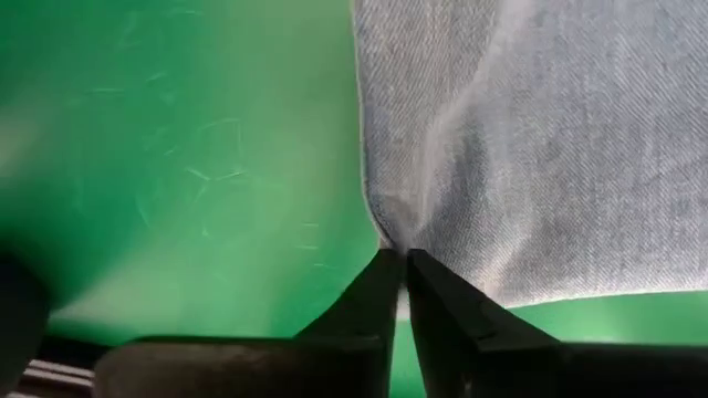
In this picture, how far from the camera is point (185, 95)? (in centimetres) Approx. 14.3cm.
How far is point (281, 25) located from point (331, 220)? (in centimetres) Approx. 8.4cm.
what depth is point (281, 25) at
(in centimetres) Approx. 12.5cm.
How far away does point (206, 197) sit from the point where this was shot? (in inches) Approx. 6.7in.
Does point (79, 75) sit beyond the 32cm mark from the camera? No.
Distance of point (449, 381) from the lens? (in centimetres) Approx. 6.8cm.
